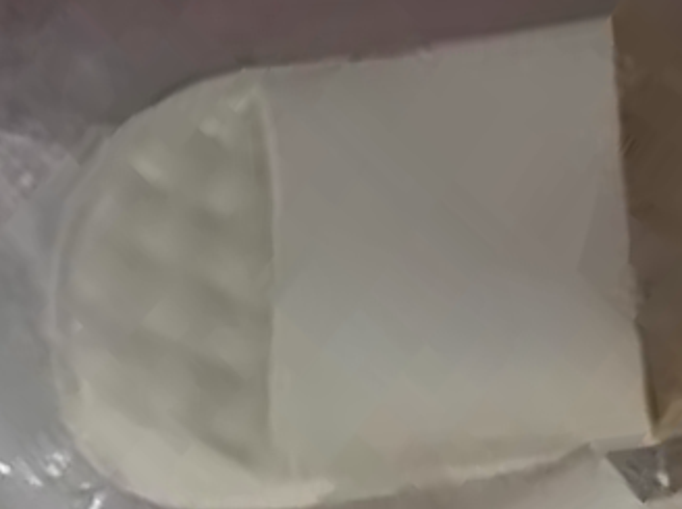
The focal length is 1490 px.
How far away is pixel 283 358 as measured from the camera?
34.0 centimetres

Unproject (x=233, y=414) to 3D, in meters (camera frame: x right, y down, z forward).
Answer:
(-0.026, 0.039, 0.360)

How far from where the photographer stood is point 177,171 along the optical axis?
37.6 centimetres

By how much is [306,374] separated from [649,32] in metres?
0.136

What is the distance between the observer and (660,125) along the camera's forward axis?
1.297ft

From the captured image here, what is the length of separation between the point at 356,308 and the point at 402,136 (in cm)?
4.2

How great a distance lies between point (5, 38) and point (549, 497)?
17.2cm

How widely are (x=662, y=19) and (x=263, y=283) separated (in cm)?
12.6

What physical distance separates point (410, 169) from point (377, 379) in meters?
0.049

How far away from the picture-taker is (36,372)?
364mm

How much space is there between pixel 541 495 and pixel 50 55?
0.529 ft

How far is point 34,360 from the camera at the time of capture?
0.365 meters

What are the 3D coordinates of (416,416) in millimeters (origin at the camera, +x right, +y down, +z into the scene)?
(17, 36, 331)

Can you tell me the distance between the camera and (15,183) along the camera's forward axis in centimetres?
37.1

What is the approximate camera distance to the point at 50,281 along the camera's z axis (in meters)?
0.370

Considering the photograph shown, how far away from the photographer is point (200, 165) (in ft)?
1.235

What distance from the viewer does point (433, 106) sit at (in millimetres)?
349

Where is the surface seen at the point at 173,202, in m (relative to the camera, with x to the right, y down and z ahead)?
(-0.042, -0.013, 0.375)
